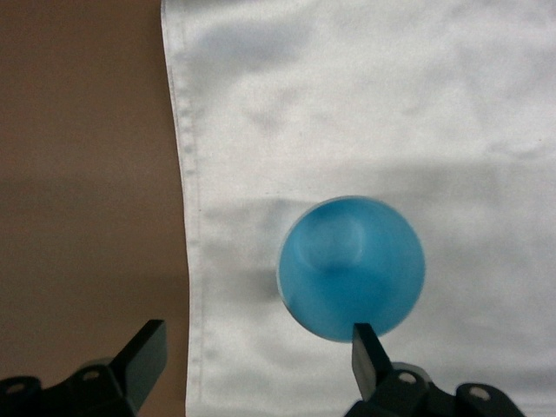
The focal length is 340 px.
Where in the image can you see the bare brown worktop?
[82,191]

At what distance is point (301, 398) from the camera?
9.96 inches

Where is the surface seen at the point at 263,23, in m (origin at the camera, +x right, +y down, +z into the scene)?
(-0.011, -0.127, 0.225)

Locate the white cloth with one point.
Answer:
[365, 95]

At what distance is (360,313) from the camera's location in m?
0.201

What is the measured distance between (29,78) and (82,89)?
0.040 metres

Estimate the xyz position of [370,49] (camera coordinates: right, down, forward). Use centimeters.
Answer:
(6.3, -11.4, 23.5)

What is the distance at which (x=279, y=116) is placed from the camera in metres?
0.241

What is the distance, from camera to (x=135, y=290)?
10.17 inches

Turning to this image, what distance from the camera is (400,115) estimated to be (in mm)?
242

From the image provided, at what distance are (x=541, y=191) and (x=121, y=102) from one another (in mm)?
317

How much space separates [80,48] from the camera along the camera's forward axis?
0.795 feet

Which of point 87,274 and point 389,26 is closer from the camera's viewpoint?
point 389,26

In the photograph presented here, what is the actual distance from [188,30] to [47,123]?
0.128m

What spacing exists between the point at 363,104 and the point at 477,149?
9.0 cm

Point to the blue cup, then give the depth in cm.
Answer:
(351, 267), 25.0 cm

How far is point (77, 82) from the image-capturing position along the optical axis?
0.802 ft

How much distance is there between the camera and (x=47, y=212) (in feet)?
0.831
